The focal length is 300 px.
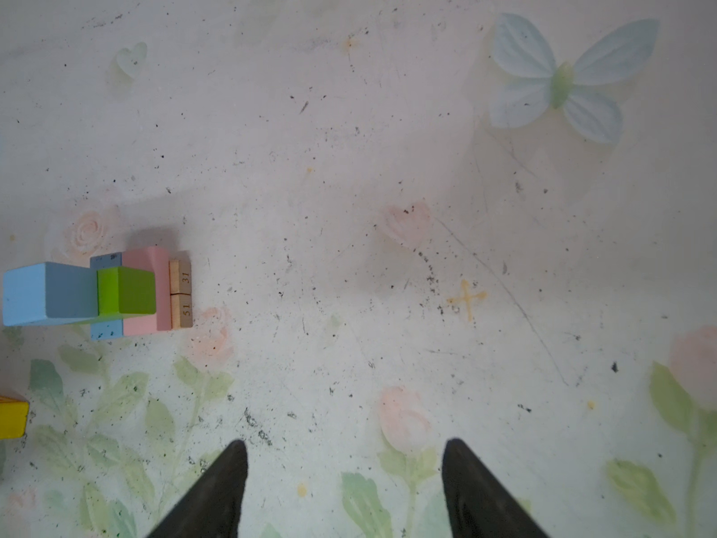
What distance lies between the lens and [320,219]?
0.23 metres

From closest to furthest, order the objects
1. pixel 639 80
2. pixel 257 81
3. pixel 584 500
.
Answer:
1. pixel 584 500
2. pixel 639 80
3. pixel 257 81

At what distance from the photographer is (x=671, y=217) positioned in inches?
8.01

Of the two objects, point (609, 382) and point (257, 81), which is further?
point (257, 81)

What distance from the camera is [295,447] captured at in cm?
21.3

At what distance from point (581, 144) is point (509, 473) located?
211mm

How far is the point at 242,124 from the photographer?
0.840ft

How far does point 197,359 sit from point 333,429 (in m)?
0.12

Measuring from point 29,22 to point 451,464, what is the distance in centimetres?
51.6

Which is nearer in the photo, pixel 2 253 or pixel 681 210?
pixel 681 210

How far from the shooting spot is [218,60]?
26.8 cm

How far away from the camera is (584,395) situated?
19.5 cm

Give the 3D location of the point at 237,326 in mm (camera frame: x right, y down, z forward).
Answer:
(-96, 43, 232)

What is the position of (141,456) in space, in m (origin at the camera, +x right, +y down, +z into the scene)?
(-0.175, 0.141, 0.228)

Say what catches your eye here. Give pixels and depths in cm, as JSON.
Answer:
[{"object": "green brick", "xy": [126, 289], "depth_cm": 18.9}, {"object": "light blue brick", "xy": [106, 328], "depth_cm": 21.4}, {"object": "light blue cube", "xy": [47, 294], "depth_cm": 15.7}]

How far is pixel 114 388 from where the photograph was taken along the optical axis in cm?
23.9

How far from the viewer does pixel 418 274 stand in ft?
0.72

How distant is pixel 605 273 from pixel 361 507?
0.22m
